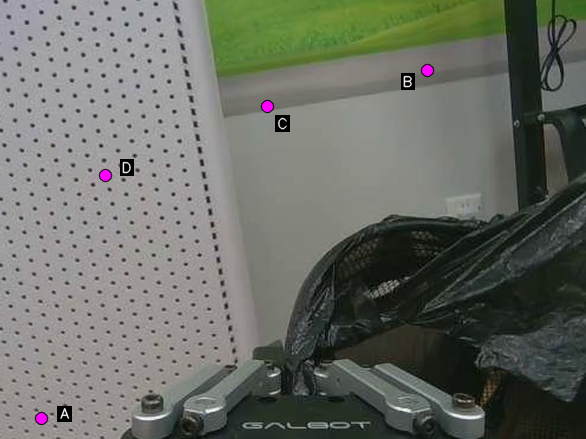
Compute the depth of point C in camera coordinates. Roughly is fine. ~104 cm.
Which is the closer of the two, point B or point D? Point D.
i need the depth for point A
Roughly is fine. ~52 cm.
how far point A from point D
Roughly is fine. ~30 cm.
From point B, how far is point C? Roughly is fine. ~36 cm.
